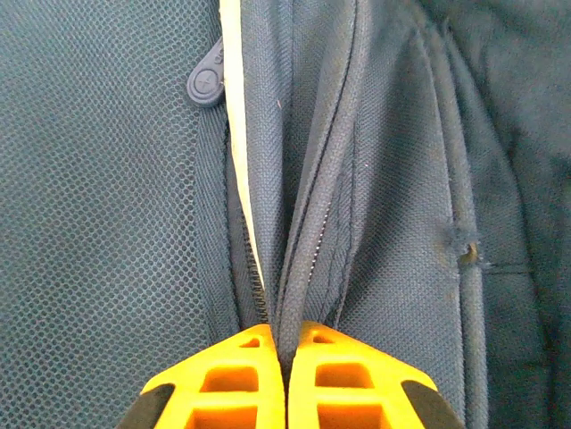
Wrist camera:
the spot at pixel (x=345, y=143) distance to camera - 0.083 m.
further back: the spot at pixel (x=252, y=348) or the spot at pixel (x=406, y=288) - The spot at pixel (x=406, y=288).
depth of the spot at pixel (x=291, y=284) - 0.078 m.
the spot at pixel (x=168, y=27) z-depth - 0.118 m.
